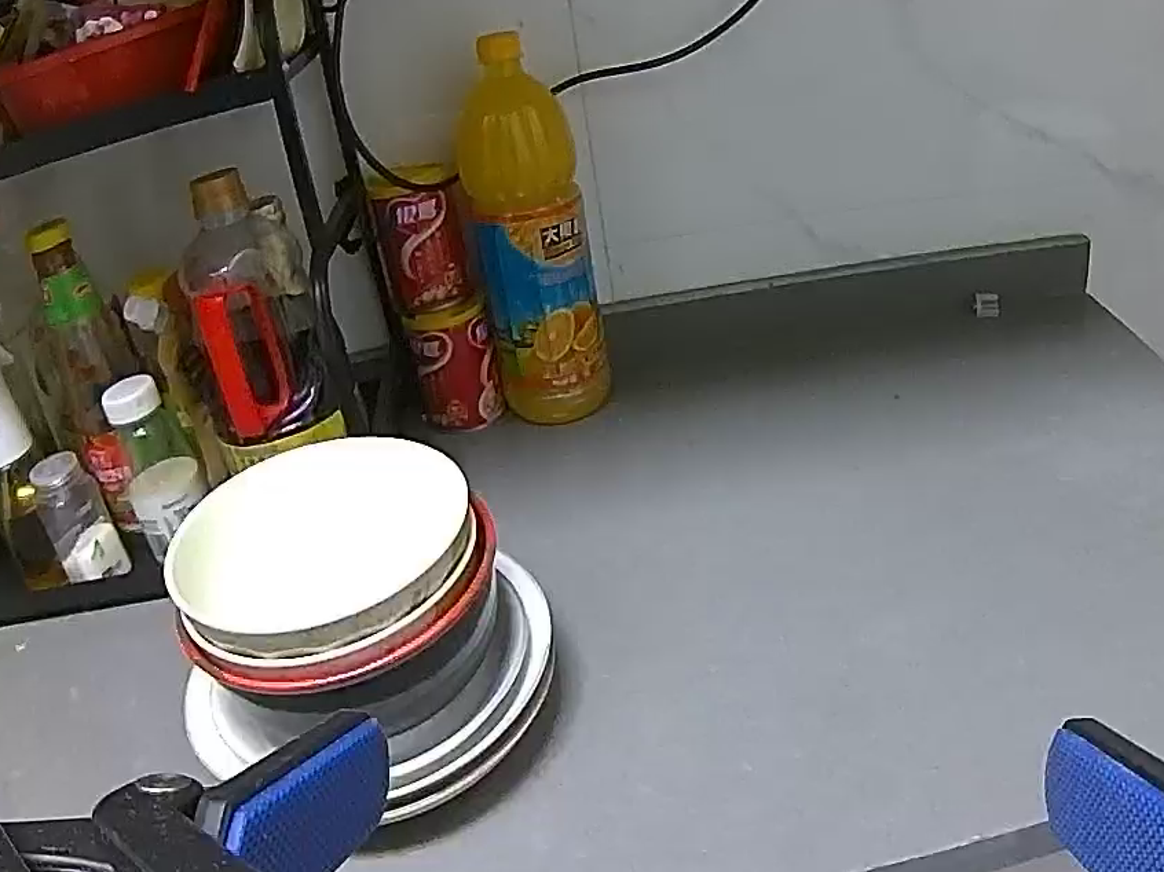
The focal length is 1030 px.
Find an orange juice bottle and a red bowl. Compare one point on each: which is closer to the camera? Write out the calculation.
Orange juice bottle: pixel (513, 149), depth ≈ 63.6 cm
Red bowl: pixel (284, 682), depth ≈ 39.3 cm
Depths: 39.3 < 63.6
Closer: red bowl
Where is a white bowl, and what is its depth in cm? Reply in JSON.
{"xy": [322, 545], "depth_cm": 47.4}
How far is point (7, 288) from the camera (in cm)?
61.1
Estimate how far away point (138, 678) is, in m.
0.556
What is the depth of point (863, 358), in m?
0.793
